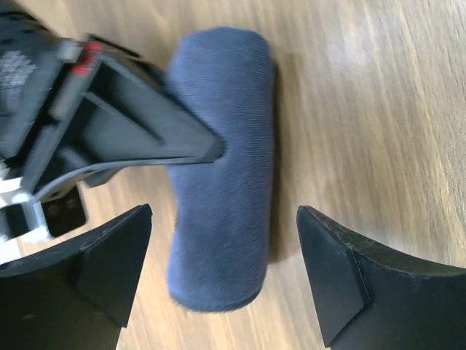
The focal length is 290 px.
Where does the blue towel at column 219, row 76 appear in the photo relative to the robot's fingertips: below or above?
Above.

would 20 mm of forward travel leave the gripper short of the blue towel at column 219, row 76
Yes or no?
Yes.

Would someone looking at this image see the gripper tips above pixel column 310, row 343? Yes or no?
Yes.

